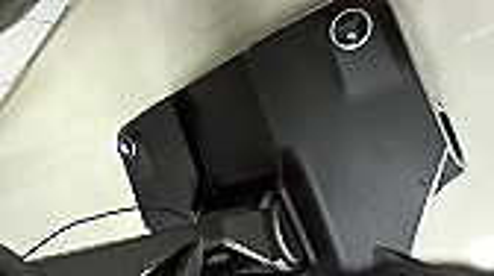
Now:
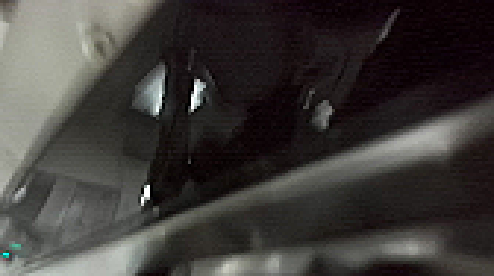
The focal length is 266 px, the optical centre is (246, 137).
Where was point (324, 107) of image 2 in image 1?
out of view
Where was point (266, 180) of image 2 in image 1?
out of view
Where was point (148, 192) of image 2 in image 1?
out of view
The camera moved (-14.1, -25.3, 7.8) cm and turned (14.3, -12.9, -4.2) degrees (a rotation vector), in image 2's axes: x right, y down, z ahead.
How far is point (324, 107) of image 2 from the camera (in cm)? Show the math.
In image 1: out of view, so can't triangulate
Depth by eye ≈ 7.2 cm
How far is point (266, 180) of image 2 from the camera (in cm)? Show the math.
In image 1: out of view, so can't triangulate
Depth by eye ≈ 7.9 cm
